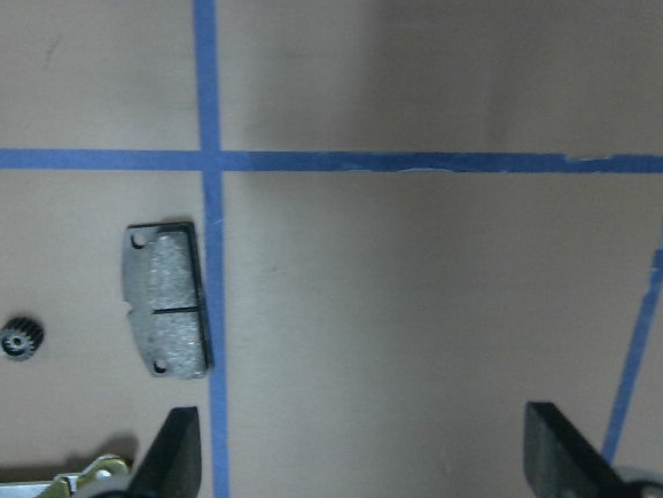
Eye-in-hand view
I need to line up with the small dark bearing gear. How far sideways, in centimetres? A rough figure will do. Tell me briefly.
Should be 17 centimeters left.
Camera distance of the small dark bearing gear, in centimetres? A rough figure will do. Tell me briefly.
28 centimeters, roughly.
